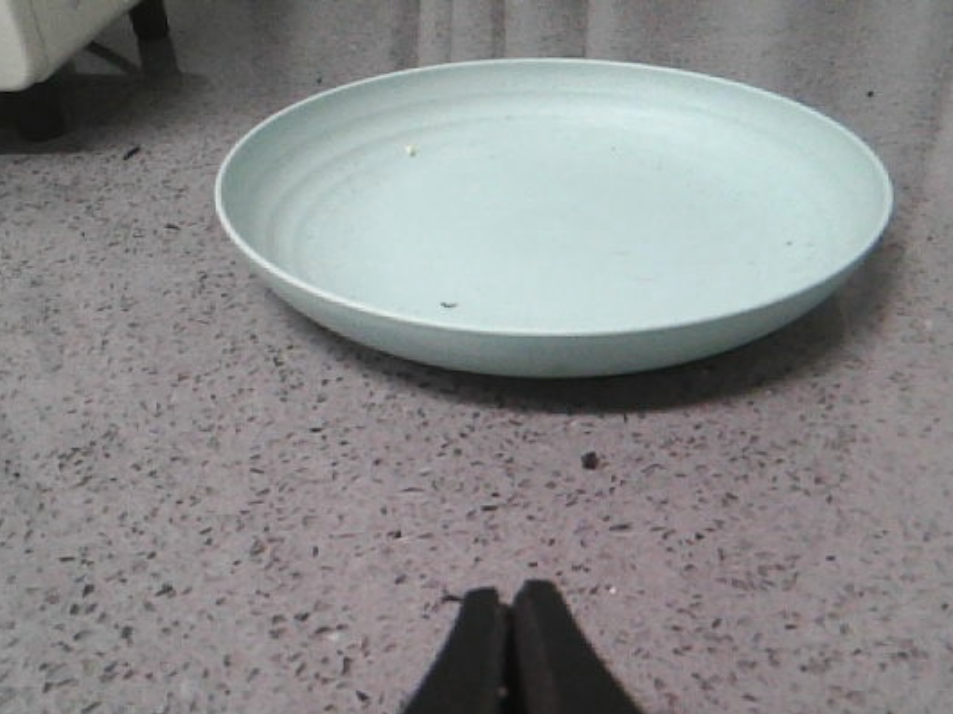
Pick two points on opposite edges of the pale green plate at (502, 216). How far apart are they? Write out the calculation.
Real span ~ 18.3 cm
Edges: (220, 217), (889, 217)
Span in the image = 889 - 220 = 669 px
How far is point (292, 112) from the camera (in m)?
0.309
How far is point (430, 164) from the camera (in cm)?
32.9
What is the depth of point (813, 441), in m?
0.209
